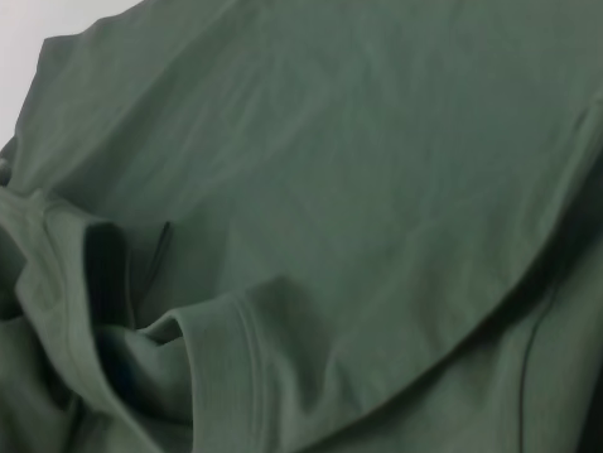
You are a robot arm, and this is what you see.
quick q: the shirt seen at 362,134 under 0.2m from the cam? True or false?
false
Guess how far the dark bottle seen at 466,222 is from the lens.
no dark bottle in view
